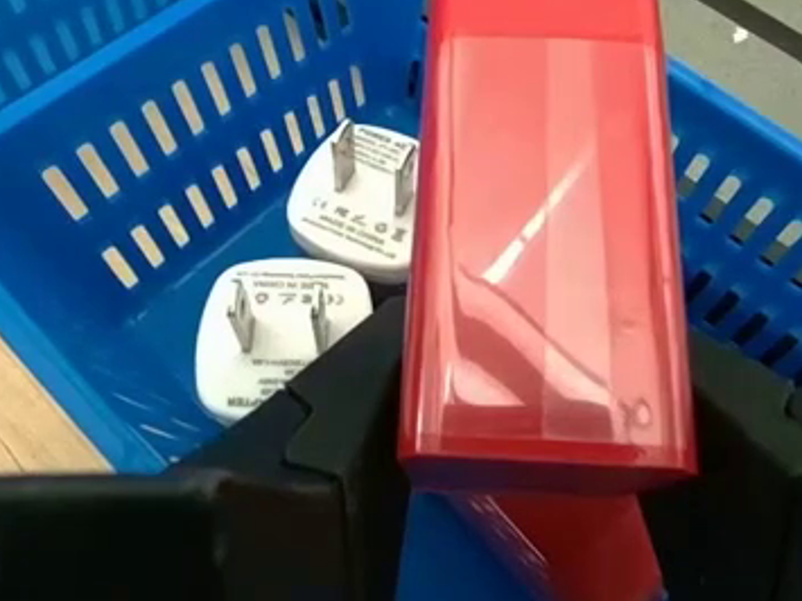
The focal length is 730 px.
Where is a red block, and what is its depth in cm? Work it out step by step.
Location: (545, 197)
Opposite edges: (416, 228), (676, 234)
Size in pixels = √((676 − 416)² + (234 − 228)²) = 260 px
Real size ≈ 2.4 cm
Distance from the camera = focal length × real size ÷ size in pixels = 730 × 2.4 ÷ 260 = 6.7 cm
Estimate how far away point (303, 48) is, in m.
0.158
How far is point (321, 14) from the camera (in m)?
0.157
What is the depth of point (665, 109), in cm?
7.4
